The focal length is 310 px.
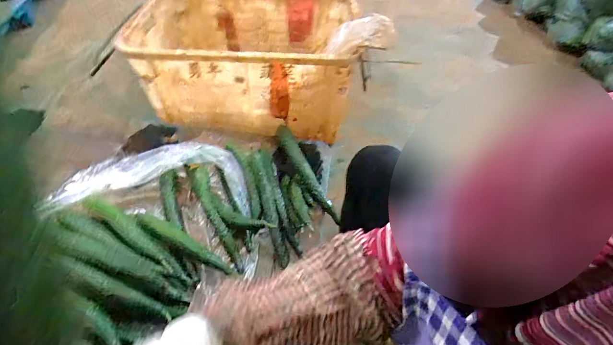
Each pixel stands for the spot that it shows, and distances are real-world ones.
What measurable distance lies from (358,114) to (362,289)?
84.6 centimetres

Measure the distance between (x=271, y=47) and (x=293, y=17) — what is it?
0.158 meters

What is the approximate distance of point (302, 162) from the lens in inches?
32.70

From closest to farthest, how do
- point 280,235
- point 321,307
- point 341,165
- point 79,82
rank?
point 321,307 < point 280,235 < point 341,165 < point 79,82

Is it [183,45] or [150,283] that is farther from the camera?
[183,45]

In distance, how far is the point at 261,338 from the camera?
0.239 m

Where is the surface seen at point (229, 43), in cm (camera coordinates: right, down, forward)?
(-30.8, -51.7, 125.2)

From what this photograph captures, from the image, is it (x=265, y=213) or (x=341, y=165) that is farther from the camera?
(x=341, y=165)

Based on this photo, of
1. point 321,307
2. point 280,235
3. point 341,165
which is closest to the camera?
point 321,307

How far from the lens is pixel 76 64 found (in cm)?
146.2

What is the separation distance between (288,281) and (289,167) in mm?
550

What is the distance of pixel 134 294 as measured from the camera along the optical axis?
1.747 ft

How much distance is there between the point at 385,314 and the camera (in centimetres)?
28.2

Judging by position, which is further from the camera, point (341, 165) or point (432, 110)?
point (432, 110)

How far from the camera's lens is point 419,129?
1.257 metres

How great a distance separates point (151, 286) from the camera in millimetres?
552

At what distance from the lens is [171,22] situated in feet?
3.726

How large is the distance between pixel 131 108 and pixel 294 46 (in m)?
0.741

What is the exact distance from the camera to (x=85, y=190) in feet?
2.320

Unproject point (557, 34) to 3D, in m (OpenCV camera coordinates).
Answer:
(1.276, -0.702, 1.581)

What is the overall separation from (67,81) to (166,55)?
3.212 ft

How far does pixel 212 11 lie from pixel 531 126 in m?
1.466

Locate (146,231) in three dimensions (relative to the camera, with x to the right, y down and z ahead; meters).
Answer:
(-0.327, 0.121, 0.634)
